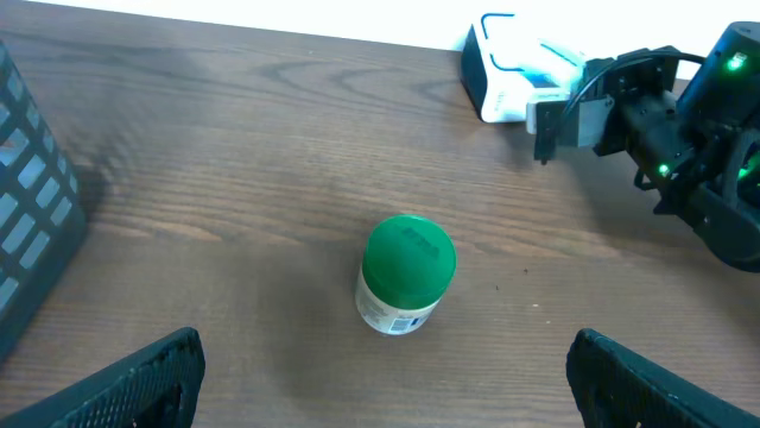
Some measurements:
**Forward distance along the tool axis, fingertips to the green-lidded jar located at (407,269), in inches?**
6.0 in

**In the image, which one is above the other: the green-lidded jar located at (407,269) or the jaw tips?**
the green-lidded jar located at (407,269)

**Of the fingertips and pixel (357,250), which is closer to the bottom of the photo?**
the fingertips

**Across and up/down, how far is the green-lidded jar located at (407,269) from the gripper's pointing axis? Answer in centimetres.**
1.7 cm to the right and 7.9 cm down

